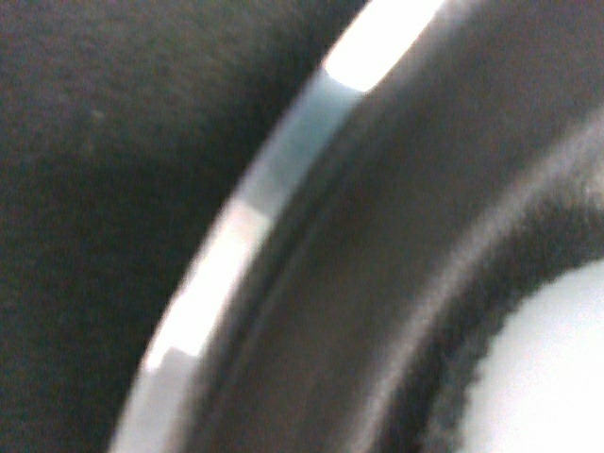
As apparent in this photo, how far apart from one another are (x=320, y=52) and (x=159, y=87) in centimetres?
2.6

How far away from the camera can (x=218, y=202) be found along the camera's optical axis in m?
0.090

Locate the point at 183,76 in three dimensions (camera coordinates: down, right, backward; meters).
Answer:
(-0.023, -0.018, -0.089)

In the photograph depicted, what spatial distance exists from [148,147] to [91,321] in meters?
0.029

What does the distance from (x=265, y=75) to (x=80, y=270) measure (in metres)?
0.042

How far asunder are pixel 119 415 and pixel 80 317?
0.65 inches

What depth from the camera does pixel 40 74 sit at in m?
0.090

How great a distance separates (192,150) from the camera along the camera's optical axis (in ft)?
0.294

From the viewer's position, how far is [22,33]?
0.089 m

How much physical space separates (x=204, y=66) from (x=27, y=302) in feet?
0.152

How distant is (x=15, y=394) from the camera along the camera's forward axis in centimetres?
9.2

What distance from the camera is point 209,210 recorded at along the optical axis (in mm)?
90

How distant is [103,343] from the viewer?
91 millimetres

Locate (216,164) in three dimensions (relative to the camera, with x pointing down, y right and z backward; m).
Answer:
(-0.010, -0.014, -0.090)

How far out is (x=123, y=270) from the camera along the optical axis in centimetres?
9.0

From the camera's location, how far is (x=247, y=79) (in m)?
0.089

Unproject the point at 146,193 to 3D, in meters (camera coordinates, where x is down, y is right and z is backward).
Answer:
(-0.005, -0.024, -0.090)

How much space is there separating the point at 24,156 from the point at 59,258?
1.7 cm
